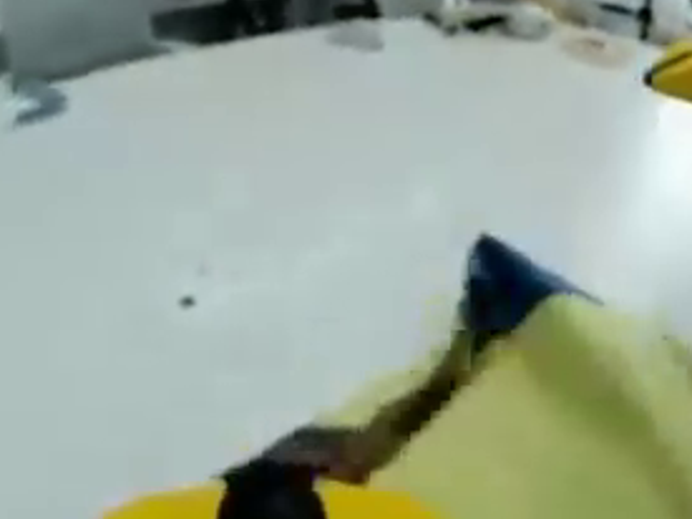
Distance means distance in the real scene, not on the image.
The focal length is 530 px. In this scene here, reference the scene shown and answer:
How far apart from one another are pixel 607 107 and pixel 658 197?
1.096 ft

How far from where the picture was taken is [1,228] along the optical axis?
37.9 cm

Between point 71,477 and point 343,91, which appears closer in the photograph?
point 71,477

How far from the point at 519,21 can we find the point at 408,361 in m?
1.183

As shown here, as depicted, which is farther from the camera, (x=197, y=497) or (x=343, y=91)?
(x=343, y=91)

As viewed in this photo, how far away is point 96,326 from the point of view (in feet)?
0.988

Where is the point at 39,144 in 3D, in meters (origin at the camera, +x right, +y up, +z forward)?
(-0.343, 0.131, 0.524)

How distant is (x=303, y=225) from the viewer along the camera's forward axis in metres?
0.416

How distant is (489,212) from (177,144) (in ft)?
1.049

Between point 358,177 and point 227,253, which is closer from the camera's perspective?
point 227,253

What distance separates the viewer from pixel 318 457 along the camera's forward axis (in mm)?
230

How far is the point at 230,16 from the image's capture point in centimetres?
214.8

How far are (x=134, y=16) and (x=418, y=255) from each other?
60.38 inches

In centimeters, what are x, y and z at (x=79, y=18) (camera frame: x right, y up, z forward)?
(-80.6, 75.6, 139.8)

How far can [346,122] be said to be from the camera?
0.608 meters

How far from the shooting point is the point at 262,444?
0.248 metres

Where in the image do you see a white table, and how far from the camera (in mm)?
[1, 301], 309 mm

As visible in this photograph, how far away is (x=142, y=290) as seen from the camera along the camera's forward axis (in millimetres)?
334

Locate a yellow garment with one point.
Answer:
(625,505)
